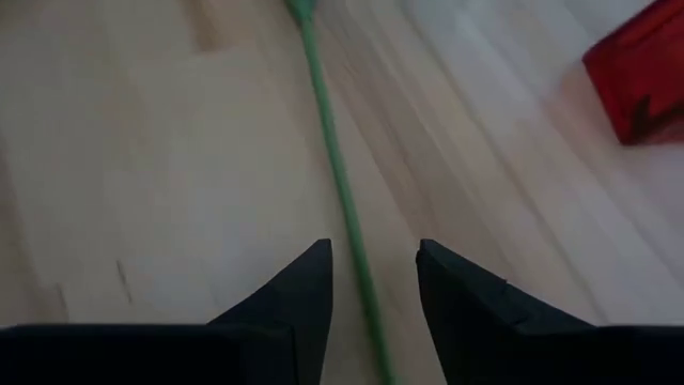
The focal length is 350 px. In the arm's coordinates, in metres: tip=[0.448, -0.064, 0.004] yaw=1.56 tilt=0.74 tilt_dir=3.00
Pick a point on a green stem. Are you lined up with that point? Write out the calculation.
Green stem: at (342, 193)
Where the gripper would land if lowered straight down: (371, 258)
Gap right in the image ≈ -0.010 m
Gap up in the image ≈ 0.023 m
Image right, in the arm's axes = (cos(yaw), sin(yaw)) = (cos(1.56), sin(1.56)) = (0.011, 1.000)
Image up, in the arm's axes = (-sin(yaw), cos(yaw)) = (-1.000, 0.011)
Move = gap right × image right + gap up × image up = -0.010 × (0.011, 1.000) + 0.023 × (-1.000, 0.011) = (-0.023, -0.010) m
Goal = tip + move = (0.448, -0.064) + (-0.023, -0.010) = (0.425, -0.074) m
Distance to move = √((-0.023)² + (-0.010)²) = 0.025 m
Lined up (within 0.02 m)? 0.025 ≥ 0.02, so no
